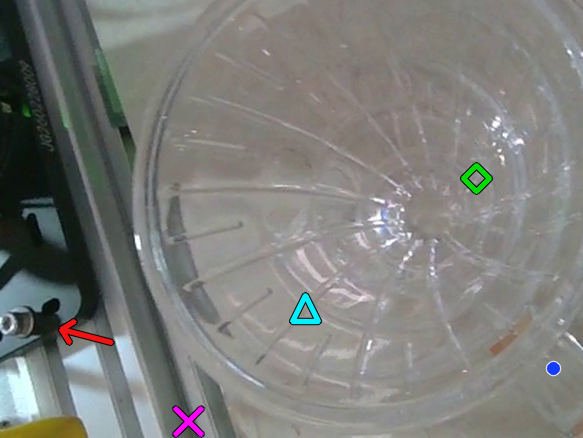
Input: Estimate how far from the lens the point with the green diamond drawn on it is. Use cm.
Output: The camera sees the point with the green diamond drawn on it at a depth of 18.1 centimetres.
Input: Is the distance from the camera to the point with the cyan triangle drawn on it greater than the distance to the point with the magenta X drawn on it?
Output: Nope.
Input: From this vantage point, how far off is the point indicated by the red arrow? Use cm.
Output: The camera depth at the point indicated by the red arrow is 24.6 centimetres.
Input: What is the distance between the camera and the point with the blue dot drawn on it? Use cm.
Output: Measured from the camera, the point with the blue dot drawn on it is 16.7 centimetres away.
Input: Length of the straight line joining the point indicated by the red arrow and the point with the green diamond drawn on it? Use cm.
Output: A straight line from the point indicated by the red arrow to the point with the green diamond drawn on it would be 18.0 centimetres long.
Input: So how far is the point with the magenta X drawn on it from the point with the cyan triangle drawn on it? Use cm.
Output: The estimated distance from the point with the cyan triangle drawn on it to the point with the magenta X drawn on it is 7.3 centimetres.
